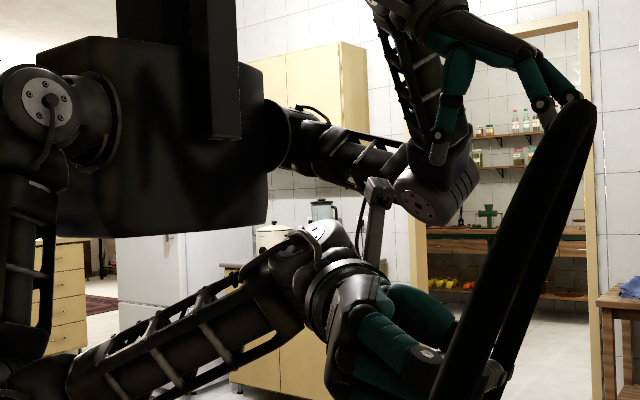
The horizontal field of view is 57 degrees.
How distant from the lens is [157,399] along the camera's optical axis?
509mm

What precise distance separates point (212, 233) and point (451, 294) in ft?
11.52

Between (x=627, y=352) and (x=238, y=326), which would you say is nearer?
(x=238, y=326)

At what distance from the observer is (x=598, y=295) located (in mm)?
2916

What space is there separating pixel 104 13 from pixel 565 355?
4457 millimetres

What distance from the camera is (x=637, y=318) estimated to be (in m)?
2.40

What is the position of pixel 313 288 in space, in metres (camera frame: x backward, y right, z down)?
(-0.415, -0.005, 0.063)

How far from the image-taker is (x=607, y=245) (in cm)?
289.6

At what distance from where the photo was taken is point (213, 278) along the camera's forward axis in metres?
3.94

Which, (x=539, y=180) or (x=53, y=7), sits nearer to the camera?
(x=539, y=180)

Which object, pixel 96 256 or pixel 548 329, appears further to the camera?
pixel 96 256

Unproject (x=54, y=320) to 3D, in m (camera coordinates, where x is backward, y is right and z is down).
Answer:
(-4.748, -2.146, 0.974)

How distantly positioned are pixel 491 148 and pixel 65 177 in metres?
5.97

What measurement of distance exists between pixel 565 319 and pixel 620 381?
2.77m

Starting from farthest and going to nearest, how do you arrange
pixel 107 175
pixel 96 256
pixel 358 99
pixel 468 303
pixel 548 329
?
pixel 96 256, pixel 548 329, pixel 358 99, pixel 107 175, pixel 468 303

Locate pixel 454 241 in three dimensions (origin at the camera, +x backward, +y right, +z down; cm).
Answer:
(-588.8, 134.8, 41.6)

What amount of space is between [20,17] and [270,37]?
7.144ft

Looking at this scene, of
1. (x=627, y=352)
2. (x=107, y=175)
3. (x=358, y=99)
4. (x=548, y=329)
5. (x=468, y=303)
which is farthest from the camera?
(x=548, y=329)

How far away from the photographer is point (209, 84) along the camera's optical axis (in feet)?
2.68

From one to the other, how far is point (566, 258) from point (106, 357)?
5943 mm

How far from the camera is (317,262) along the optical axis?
0.43 m

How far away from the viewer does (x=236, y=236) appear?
13.529 feet

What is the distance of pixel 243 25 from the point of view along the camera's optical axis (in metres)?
4.30
